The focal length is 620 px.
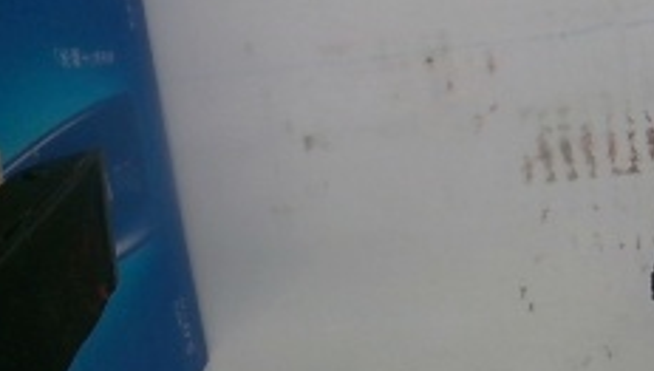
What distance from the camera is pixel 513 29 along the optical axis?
31.0 centimetres

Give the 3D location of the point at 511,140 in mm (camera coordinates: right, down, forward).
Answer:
(97, -24, 324)

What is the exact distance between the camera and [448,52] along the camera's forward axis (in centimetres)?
31.4

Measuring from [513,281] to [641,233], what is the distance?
7.2cm

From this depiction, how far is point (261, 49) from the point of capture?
31.7cm

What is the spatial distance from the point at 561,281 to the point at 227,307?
0.608 ft

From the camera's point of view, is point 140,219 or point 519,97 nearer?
point 140,219

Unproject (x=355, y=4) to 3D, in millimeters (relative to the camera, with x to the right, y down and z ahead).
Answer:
(15, -93, 310)

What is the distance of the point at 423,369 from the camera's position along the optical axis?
35.8 cm

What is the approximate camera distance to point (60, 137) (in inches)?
8.23

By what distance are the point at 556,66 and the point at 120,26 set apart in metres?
0.217

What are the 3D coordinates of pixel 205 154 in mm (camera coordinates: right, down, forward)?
(-66, -17, 331)

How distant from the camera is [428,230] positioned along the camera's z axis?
33.8 cm

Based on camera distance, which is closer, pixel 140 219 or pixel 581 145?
pixel 140 219

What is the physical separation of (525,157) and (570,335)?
0.346 ft

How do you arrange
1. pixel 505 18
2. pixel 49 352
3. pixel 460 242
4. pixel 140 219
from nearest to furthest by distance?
pixel 49 352 < pixel 140 219 < pixel 505 18 < pixel 460 242

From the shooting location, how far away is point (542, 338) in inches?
13.79

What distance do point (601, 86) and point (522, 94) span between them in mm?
41

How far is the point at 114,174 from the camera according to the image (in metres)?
0.253

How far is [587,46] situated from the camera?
0.311 metres

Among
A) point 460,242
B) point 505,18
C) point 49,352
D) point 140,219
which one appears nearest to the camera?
point 49,352

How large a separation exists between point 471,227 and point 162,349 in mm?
169
